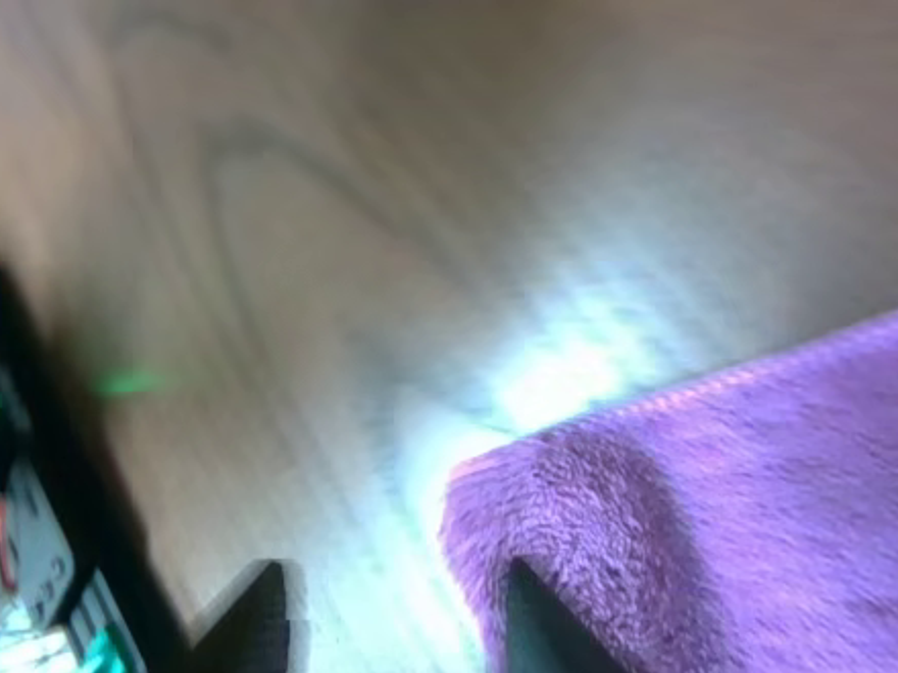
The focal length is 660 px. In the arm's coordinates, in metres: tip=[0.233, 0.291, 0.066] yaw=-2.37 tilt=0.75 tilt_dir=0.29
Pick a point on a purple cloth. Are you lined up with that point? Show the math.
Purple cloth: at (776, 521)
Spot straight below the gripper: (593, 491)
Error right in the picture ≈ 0.037 m
Error up in the picture ≈ 0.003 m
Picture right, in the arm's axes = (cos(yaw), sin(yaw)) = (cos(-2.37), sin(-2.37)) = (-0.717, -0.697)
Picture up, in the arm's axes = (-sin(yaw), cos(yaw)) = (0.697, -0.717)
Move = error right × picture right + error up × picture up = 0.037 × (-0.717, -0.697) + 0.003 × (0.697, -0.717) = (-0.024, -0.028) m
Goal = tip + move = (0.233, 0.291) + (-0.024, -0.028) = (0.209, 0.263) m
Distance to move = √((-0.024)² + (-0.028)²) = 0.037 m
Lined up (within 0.02 m)? 0.037 ≥ 0.02, so no
